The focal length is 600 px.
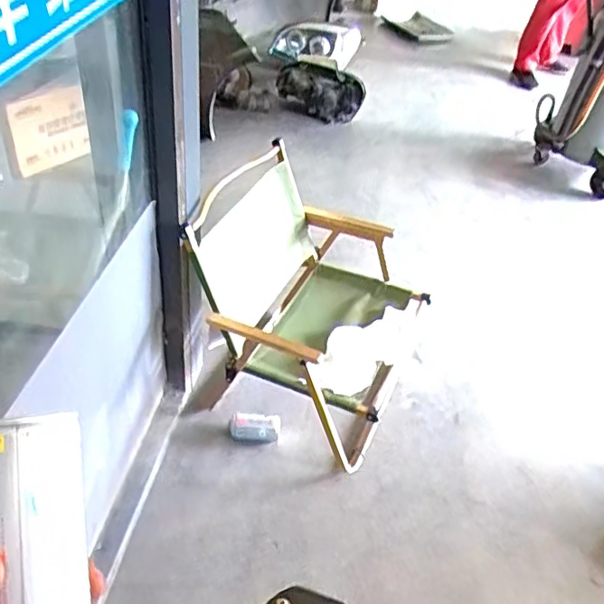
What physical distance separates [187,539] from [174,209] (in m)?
0.789

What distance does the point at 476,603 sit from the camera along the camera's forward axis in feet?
4.552

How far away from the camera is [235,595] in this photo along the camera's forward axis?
4.509 feet

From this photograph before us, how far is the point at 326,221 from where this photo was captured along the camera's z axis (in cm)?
169.3

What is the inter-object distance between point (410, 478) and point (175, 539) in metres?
0.614

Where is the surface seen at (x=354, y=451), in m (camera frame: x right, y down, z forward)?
(0.139, 0.394, 1.586)

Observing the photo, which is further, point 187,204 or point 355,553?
point 355,553

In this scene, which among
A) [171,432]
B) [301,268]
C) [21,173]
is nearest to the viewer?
[171,432]

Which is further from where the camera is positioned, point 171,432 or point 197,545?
point 171,432

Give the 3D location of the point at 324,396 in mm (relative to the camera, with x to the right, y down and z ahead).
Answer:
(50, 214, 1366)

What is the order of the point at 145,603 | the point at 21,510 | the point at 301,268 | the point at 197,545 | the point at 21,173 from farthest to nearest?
the point at 21,173, the point at 301,268, the point at 197,545, the point at 145,603, the point at 21,510

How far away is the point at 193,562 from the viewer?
1410 mm

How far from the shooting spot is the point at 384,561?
1.443m

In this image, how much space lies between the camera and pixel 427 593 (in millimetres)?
1389

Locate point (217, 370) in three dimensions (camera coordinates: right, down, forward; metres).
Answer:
(-0.251, 0.202, 1.786)

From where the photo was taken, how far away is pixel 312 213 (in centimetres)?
170.7

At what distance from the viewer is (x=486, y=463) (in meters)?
1.661

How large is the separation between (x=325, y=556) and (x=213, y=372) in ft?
2.018

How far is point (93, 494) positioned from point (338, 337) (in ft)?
2.301

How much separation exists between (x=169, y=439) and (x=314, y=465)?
39.5 cm

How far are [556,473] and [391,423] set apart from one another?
48.0 centimetres

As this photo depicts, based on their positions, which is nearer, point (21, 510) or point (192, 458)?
point (21, 510)

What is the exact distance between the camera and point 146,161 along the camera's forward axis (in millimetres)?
1179
